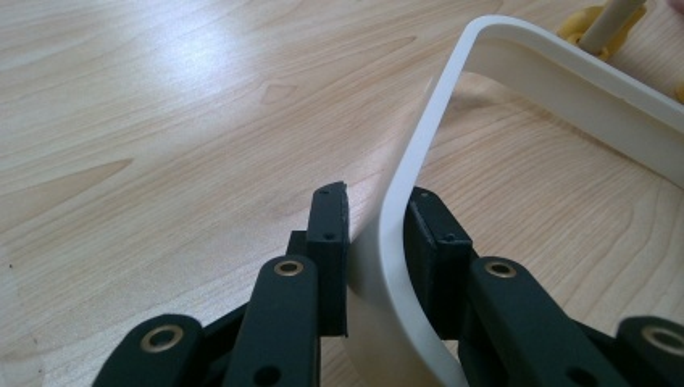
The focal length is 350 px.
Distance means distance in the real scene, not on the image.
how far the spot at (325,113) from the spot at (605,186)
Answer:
15.0 cm.
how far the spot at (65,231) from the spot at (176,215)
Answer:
3.7 cm.
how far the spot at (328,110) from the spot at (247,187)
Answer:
5.9 cm.
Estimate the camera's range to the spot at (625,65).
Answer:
24.4 cm.
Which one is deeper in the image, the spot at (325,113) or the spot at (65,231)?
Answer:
The spot at (325,113).
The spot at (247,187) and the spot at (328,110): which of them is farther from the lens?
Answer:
The spot at (328,110).
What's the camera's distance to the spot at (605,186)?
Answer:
18.1 cm.
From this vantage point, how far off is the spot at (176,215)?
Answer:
13.5 cm.
